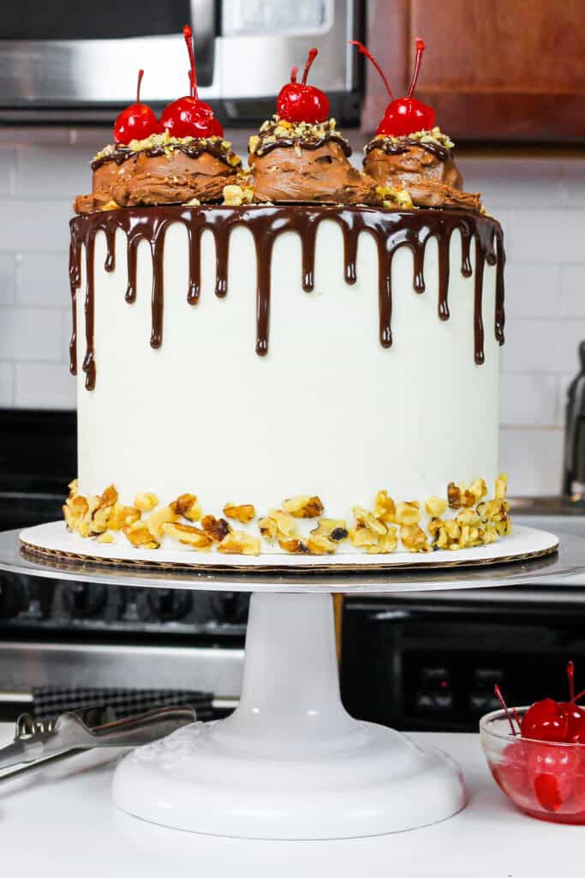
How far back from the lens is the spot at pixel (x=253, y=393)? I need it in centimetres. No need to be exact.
Depth: 81 cm.

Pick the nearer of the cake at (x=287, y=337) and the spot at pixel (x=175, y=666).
That's the cake at (x=287, y=337).

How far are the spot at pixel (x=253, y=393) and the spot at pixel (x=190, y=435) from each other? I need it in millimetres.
Roughly 33 mm in a straight line.

